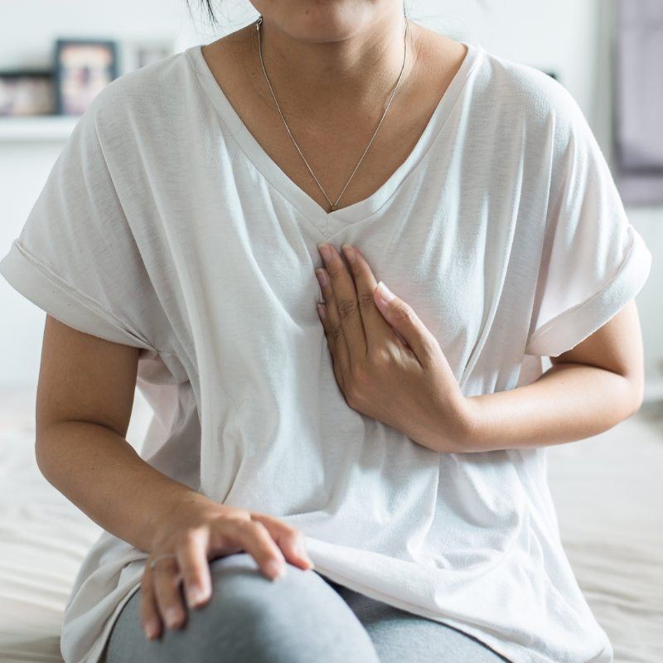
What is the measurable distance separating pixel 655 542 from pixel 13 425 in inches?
55.5

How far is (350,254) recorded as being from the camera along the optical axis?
36.1 inches

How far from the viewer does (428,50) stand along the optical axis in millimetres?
1019

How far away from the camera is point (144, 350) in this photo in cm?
98

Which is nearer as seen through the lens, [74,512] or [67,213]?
[67,213]

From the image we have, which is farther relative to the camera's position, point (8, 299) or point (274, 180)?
point (8, 299)

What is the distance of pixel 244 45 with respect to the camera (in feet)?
3.29

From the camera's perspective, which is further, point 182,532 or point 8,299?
point 8,299

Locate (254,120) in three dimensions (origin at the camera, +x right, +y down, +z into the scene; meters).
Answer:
(-0.08, -0.21, 0.97)

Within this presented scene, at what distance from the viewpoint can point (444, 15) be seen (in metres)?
2.78

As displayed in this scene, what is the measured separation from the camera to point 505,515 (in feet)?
3.05

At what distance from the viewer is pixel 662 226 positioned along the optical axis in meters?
2.89

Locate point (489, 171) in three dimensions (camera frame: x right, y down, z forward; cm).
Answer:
(16, -16, 95)

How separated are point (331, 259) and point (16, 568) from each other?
74 cm

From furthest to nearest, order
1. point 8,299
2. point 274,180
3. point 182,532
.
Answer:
point 8,299, point 274,180, point 182,532

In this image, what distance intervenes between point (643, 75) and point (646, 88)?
4 cm

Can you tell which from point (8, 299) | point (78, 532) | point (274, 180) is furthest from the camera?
point (8, 299)

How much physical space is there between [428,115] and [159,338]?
1.17 feet

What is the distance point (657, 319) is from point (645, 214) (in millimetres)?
328

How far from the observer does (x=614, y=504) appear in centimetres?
162

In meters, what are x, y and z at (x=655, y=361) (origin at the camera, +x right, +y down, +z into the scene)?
(0.97, 0.09, 2.86)

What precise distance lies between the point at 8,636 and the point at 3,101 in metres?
1.90

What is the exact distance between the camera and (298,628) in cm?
66
